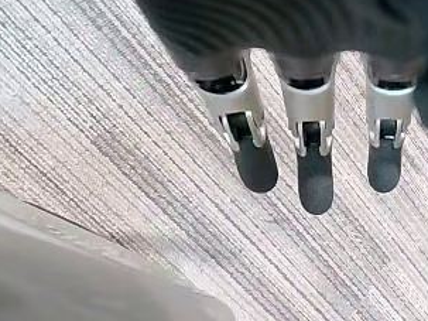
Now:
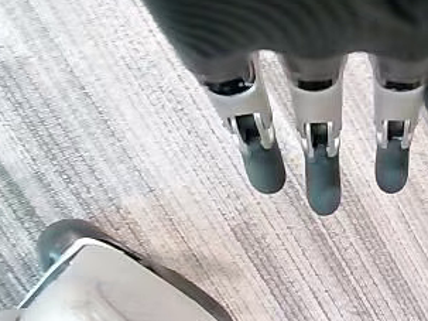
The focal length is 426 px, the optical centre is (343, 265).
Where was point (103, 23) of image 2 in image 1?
out of view
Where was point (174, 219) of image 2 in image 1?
[11, 139]
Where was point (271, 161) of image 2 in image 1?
on the gripper
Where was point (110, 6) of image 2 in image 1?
out of view
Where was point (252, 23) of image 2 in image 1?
on the gripper
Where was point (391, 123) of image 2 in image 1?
on the gripper
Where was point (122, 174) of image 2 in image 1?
out of view
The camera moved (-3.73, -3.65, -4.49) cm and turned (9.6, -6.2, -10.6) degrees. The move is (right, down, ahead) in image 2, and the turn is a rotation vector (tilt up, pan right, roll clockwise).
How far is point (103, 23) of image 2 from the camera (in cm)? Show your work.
Same point in image 1: out of view, so can't triangulate
Depth by eye ≈ 40.5 cm
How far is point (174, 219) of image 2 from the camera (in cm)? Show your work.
Same point in image 1: (11, 139)
Lens distortion: small
Corrected for the turn = (11, 139) rotated by (-9.6, 6.2, 10.6) degrees = (110, 171)
Shift in x = 110 − 174 = -64 px
Pixels from centre = 110 − 343 = -233 px
Depth = (focal length × move right − pixels from centre × move ahead) / shift = (426 × (-3.73) − (-233) × (-4.49)) / (-64) = (-1588.98 − 1046.17) / (-64) = -2635.15 / (-64) = 41.2 cm
